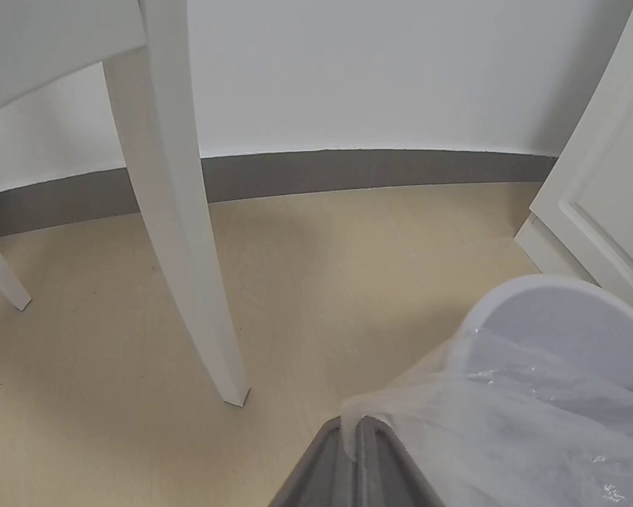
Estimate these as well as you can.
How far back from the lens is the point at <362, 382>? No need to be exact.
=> Approximately 0.37 metres.
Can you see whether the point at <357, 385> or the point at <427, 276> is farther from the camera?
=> It would be the point at <427, 276>.
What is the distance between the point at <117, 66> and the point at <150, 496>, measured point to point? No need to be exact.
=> The distance is about 0.37 metres.
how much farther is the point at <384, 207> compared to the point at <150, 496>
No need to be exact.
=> by 0.36 metres
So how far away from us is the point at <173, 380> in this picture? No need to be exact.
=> The point at <173, 380> sits about 0.35 metres away.
